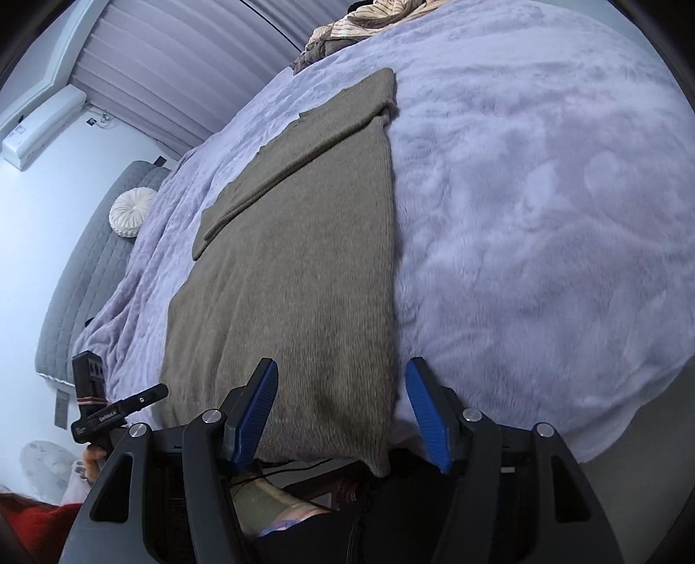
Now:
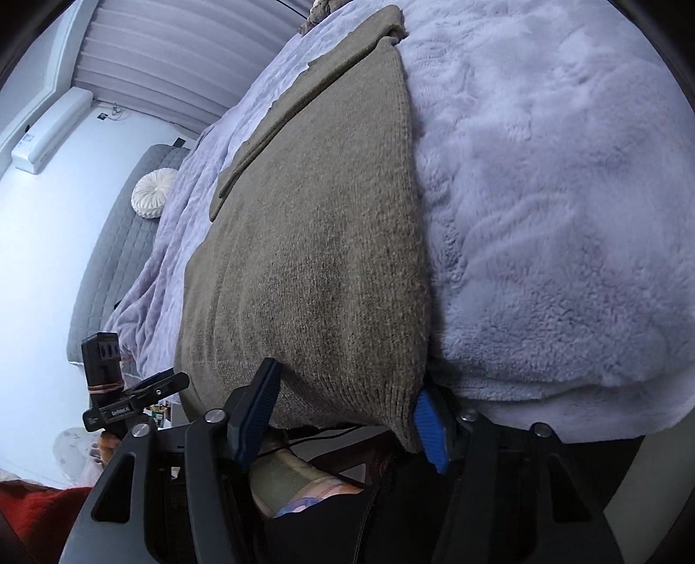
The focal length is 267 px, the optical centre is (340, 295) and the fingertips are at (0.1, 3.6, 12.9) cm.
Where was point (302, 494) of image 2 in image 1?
[281, 517]
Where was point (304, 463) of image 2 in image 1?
[280, 491]
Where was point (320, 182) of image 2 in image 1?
[318, 283]
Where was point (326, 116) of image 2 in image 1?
[319, 202]
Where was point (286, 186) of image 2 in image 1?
[285, 271]
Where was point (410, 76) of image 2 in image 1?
[397, 179]
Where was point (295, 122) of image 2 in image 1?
[287, 189]
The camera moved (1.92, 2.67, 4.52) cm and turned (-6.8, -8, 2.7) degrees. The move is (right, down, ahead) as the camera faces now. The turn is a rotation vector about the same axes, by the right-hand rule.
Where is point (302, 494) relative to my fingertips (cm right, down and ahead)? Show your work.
In image 1: (281, 517)
Lens distortion: too large to triangulate
Depth by eye ≈ 23.3 cm
Right of the camera ≈ -4.2 cm
Down from the camera ≈ 22.1 cm
Offset = (right, down, depth) − fingertips = (-4.2, 22.1, 23.3) − (0.1, 3.6, 12.9) = (-4.3, 18.5, 10.4) cm
Would the fingertips close on that exact spot? no
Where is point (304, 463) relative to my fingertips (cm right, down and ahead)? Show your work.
In image 1: (280, 491)
Lens distortion: too large to triangulate
Depth by eye ≈ 28.2 cm
Right of the camera ≈ -4.5 cm
Down from the camera ≈ 20.8 cm
Offset = (right, down, depth) − fingertips = (-4.5, 20.8, 28.2) − (0.1, 3.6, 12.9) = (-4.6, 17.2, 15.3) cm
Would the fingertips close on that exact spot? no
